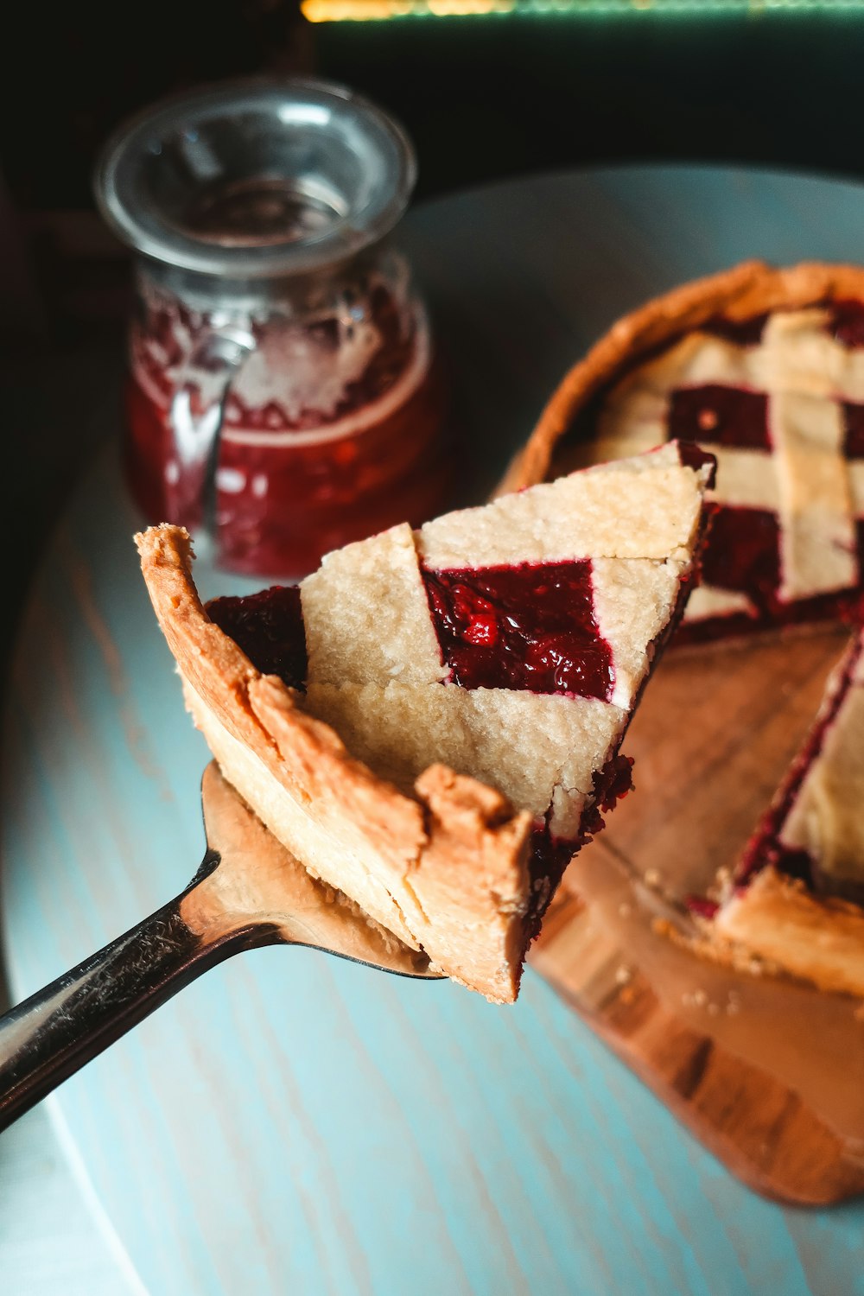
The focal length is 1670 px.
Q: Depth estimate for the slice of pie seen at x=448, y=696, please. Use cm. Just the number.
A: 33.7
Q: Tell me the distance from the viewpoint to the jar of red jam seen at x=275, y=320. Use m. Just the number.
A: 0.434
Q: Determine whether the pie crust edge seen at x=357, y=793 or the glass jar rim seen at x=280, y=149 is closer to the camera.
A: pie crust edge
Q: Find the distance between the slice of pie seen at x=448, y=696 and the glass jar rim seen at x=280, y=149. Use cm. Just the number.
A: 19.5
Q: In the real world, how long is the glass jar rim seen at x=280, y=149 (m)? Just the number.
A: 0.086
